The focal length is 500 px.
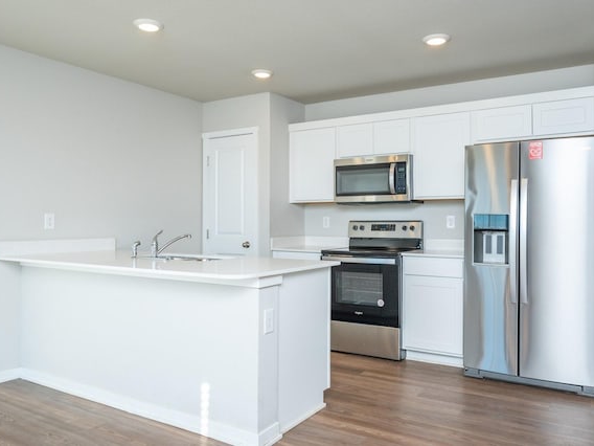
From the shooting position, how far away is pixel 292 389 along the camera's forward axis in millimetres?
2780

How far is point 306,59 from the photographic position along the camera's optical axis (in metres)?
3.79

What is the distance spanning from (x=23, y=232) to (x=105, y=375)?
1.26 metres

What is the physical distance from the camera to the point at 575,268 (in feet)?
10.5

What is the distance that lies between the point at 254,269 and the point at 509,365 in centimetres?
205

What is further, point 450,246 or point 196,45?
point 450,246

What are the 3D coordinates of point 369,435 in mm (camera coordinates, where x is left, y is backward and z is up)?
(-388, -2647, -1128)

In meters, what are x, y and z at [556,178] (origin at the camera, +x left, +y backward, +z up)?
(-1.72, -3.26, 0.29)

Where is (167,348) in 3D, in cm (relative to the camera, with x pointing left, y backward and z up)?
(73, -285, -71)

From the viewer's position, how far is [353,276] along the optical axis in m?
4.24

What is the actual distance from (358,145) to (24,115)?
2.70 m

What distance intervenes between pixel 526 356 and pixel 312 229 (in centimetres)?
249

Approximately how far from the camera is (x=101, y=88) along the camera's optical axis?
4176 millimetres

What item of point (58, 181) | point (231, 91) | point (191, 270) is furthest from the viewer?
point (231, 91)

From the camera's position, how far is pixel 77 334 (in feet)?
10.9

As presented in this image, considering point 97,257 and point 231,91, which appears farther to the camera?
point 231,91

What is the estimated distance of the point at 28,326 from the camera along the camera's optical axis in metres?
3.64

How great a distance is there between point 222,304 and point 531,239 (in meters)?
2.12

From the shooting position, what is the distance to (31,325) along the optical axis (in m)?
3.62

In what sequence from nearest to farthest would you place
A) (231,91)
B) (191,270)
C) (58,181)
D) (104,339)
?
(191,270) < (104,339) < (58,181) < (231,91)

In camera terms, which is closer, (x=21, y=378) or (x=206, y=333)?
(x=206, y=333)

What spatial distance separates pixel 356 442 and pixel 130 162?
3041mm

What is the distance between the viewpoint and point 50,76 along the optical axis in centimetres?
383
